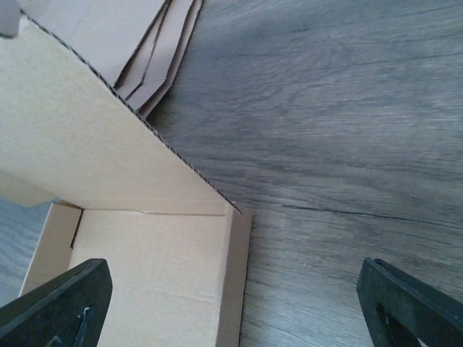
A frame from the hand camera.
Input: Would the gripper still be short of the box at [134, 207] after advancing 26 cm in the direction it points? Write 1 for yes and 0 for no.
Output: 0
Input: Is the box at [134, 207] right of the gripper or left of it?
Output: Left
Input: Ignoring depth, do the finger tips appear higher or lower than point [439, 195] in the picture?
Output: Lower
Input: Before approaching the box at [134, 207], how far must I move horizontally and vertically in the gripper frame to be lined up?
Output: 8.8 cm left, 6.1 cm down
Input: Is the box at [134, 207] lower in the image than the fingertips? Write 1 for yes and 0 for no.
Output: 0
